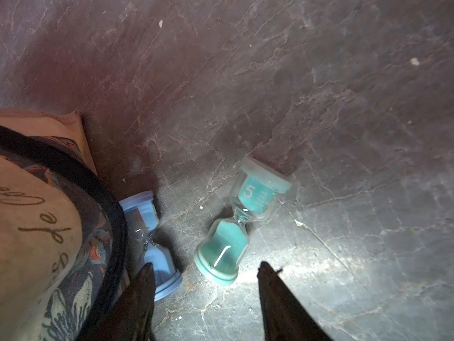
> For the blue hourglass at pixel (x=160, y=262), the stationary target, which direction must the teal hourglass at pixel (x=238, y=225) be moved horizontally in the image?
Left.
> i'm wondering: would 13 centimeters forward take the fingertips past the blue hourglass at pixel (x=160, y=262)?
Yep.
